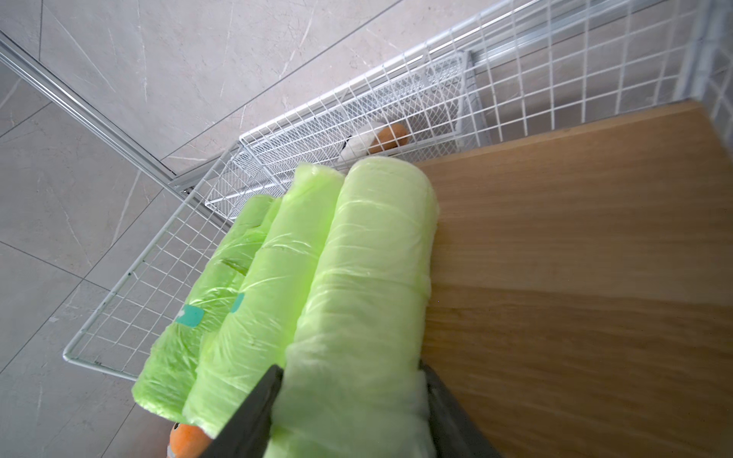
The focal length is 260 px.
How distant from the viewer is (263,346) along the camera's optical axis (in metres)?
0.117

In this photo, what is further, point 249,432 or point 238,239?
point 238,239

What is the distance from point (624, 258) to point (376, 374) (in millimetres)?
101

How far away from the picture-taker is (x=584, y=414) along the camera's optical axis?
78 millimetres

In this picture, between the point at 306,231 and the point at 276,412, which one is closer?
the point at 276,412

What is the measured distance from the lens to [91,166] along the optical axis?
59.6cm

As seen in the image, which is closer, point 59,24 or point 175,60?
point 175,60

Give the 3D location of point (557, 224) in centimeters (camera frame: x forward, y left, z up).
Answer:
(11.4, -9.1, 0.2)

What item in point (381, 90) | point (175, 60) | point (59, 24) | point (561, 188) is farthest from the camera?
point (59, 24)

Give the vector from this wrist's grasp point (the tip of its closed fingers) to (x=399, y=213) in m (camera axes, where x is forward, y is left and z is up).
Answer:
(0.008, -0.018, 0.057)

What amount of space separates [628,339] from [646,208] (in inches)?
2.04

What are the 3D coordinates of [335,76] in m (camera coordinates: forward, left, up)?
(0.329, 0.023, 0.183)

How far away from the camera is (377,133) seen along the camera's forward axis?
26.8 centimetres

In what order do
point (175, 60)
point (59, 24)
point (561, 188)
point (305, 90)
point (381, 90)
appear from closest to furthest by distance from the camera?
point (561, 188) → point (381, 90) → point (305, 90) → point (175, 60) → point (59, 24)

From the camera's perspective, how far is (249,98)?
40.2cm

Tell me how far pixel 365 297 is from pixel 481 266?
0.069 metres

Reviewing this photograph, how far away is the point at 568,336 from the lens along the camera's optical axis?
9.1 centimetres

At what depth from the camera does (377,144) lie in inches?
10.35

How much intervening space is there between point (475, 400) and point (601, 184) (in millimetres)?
104

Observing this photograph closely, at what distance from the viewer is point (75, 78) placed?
52.0 centimetres

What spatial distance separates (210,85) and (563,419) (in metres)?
0.517

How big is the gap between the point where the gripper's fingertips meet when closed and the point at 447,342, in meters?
0.043

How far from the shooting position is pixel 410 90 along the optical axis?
11.02 inches

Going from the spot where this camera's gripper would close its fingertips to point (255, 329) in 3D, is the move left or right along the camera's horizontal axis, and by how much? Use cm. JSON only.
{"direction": "left", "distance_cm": 4.6}

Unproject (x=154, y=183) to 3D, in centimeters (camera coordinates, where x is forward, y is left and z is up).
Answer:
(68.9, 53.3, 11.7)

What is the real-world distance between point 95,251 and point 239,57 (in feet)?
1.865

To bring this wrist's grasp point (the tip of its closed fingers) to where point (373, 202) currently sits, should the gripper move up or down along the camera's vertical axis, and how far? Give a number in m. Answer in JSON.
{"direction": "up", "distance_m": 0.061}
